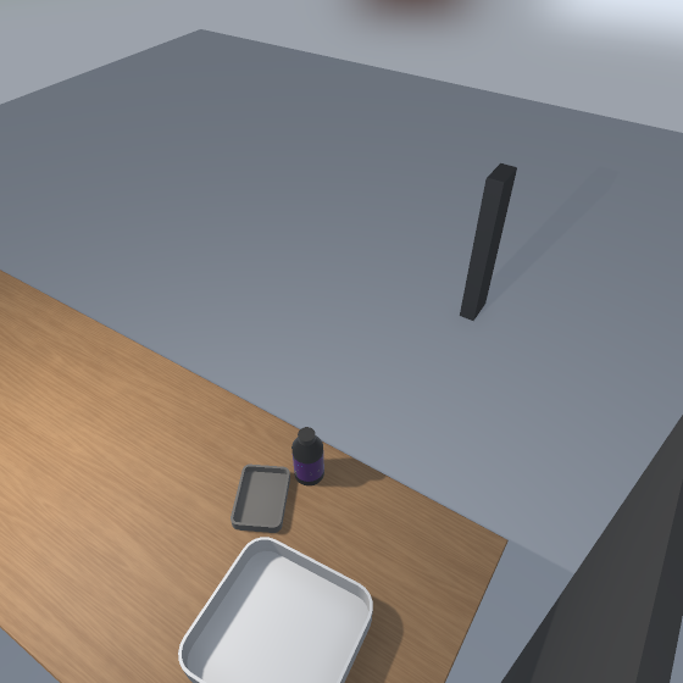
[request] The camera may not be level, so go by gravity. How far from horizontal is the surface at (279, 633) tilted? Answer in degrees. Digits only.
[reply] 0
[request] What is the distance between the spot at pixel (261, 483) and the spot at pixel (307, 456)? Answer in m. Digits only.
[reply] 0.123
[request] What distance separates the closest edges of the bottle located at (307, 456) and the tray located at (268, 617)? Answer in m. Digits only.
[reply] 0.130
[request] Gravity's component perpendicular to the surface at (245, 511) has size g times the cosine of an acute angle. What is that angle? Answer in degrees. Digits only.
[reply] 0
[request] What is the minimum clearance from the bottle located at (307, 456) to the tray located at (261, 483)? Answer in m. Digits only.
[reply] 0.008
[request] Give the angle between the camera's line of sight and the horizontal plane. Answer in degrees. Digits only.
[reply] 44
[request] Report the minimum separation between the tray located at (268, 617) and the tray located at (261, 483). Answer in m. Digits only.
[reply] 0.029
